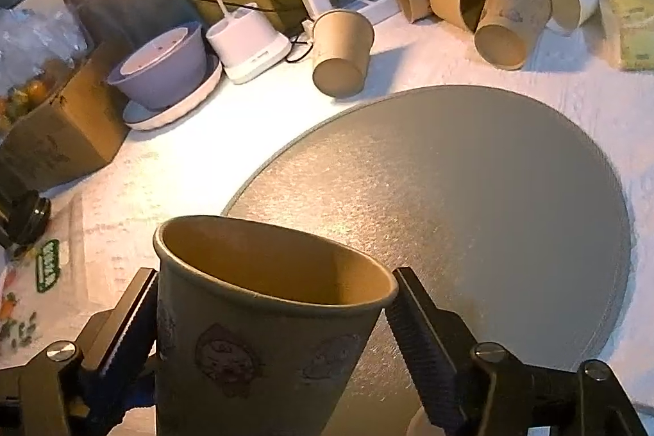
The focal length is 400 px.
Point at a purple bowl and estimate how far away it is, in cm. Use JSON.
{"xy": [159, 74], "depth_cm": 52.3}
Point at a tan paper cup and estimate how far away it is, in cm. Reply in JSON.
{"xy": [267, 314], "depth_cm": 7.8}
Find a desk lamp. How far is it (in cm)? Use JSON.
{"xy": [245, 42], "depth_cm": 56.5}
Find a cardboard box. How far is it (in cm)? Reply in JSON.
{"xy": [71, 134], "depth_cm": 51.0}
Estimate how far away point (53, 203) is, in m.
0.547
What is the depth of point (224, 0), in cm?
55.8
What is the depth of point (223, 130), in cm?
47.4
